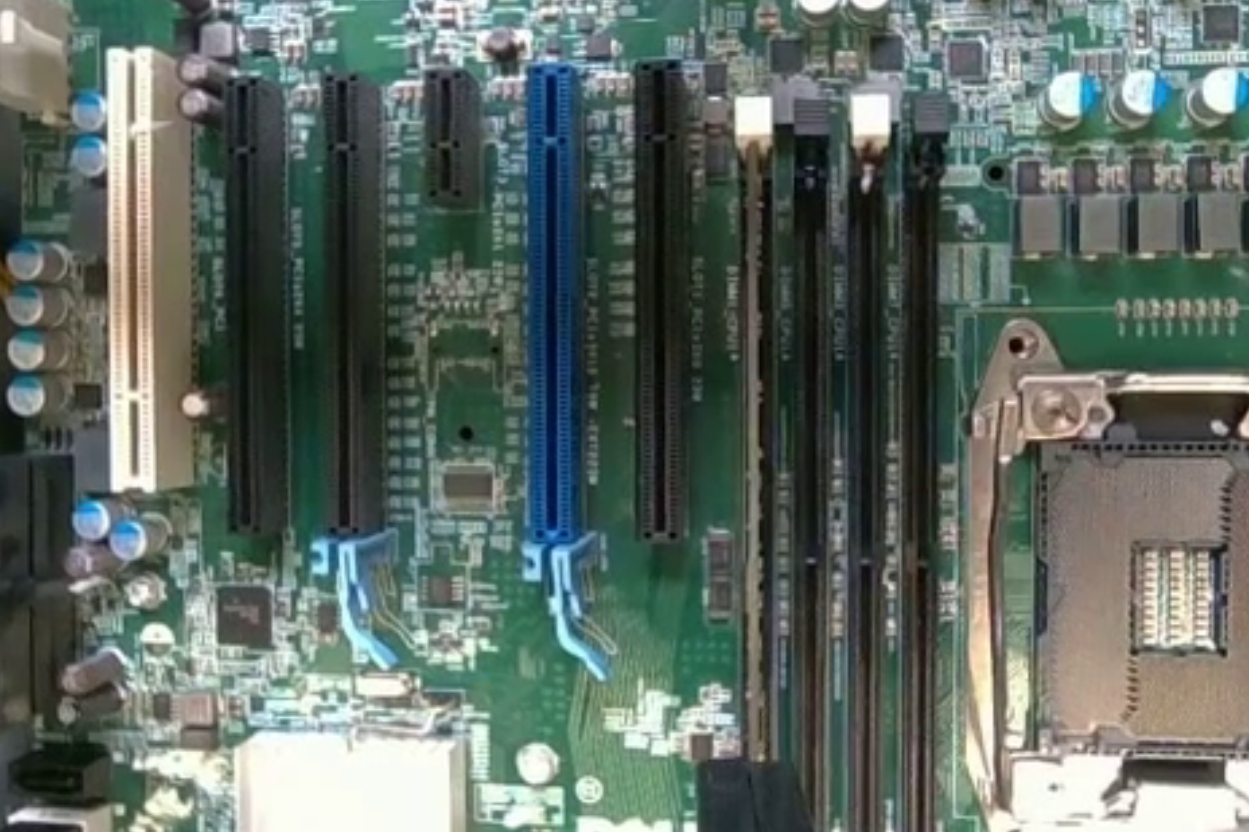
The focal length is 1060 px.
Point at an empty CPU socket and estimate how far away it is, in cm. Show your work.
Location: (1169, 591)
Edges: (1181, 442), (1181, 755)
Size in the image = 755 - 442 = 313 px
Real size ≈ 5.8 cm
Distance from the camera = focal length × real size / size in the image = 1060 × 5.8 / 313 = 19.6 cm
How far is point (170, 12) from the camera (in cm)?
21.7
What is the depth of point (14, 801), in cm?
21.8
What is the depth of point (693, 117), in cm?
20.6
